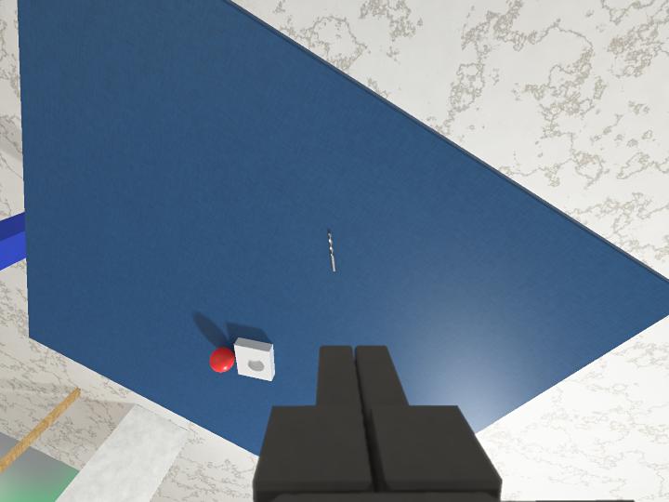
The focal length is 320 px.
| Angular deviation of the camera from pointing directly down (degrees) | 32 degrees |
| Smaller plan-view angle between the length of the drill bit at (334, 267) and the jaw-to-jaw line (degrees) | 83 degrees |
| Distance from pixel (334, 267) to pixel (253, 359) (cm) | 24.3 cm |
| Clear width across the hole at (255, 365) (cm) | 3.1 cm |
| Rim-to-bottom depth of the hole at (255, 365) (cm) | 0.8 cm |
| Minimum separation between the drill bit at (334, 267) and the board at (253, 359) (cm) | 18.9 cm |
